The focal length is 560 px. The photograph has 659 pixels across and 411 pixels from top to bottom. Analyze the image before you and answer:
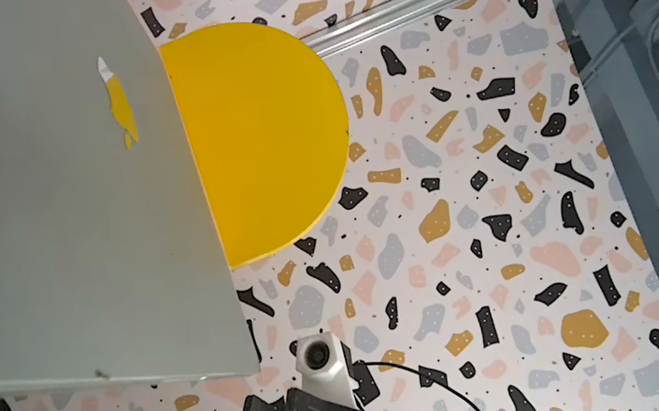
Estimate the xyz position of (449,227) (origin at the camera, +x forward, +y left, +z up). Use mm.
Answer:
(809, -169, -34)

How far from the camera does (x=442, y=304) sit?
0.791m

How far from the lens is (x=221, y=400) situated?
0.763 metres

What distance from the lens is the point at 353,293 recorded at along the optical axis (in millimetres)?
794

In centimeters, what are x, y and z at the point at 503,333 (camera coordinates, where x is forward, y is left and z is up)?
(78.2, -24.0, -17.0)

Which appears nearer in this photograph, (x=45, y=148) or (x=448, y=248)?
(x=45, y=148)

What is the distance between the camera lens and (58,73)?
167 mm

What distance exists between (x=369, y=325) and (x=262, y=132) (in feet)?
1.309

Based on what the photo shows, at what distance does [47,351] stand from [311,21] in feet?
2.316

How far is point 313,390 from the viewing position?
429 mm

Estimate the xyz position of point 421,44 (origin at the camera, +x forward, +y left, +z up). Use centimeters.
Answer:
(84.1, -13.0, 21.3)

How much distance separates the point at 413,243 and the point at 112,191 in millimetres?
657

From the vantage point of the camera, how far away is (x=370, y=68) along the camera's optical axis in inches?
33.03

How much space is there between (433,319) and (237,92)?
451 millimetres

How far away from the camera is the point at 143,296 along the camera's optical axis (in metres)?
0.171

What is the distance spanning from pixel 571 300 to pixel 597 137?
8.74 inches

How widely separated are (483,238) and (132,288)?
0.697 metres

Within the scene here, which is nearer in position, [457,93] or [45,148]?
[45,148]

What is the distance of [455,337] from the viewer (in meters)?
0.782

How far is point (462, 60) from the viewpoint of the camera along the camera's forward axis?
2.745 ft
